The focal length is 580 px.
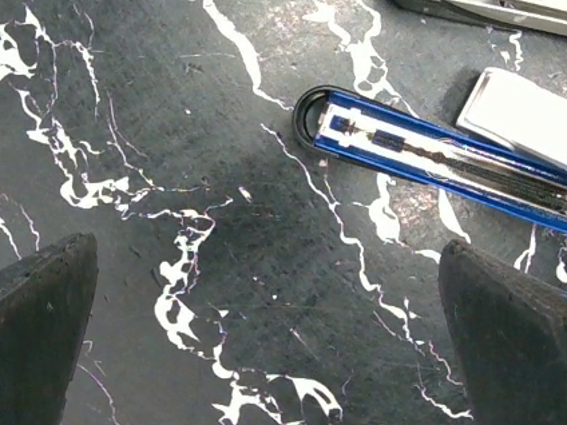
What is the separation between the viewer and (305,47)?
248mm

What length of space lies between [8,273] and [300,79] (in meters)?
0.17

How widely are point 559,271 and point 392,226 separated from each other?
0.262 ft

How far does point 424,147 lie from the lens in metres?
0.23

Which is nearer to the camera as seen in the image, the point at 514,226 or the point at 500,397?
the point at 500,397

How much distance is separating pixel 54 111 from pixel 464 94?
0.18 metres

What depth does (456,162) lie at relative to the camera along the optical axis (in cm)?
23.5

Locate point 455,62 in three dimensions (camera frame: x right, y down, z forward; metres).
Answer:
(0.075, -0.066, 0.249)

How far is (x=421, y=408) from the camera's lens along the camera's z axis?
279 mm

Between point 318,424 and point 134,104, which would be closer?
point 134,104

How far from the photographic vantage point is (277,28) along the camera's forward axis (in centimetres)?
24.7

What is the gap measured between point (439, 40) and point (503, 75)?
35 millimetres

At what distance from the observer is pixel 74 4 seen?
0.24 metres

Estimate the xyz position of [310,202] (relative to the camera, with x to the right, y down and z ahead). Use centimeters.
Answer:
(1.2, -0.5, 26.1)

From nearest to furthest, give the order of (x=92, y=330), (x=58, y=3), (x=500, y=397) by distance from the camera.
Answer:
(x=500, y=397), (x=58, y=3), (x=92, y=330)

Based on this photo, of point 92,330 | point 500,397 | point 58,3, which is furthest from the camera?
point 92,330

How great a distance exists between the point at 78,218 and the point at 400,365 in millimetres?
164

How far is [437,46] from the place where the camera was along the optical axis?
24.8cm

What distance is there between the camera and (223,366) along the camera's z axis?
276 mm

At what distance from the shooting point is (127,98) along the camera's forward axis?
9.93 inches

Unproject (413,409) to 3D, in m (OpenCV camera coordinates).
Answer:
(0.062, 0.093, 0.279)

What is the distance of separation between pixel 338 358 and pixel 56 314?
0.572 ft

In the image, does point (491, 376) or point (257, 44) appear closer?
point (491, 376)
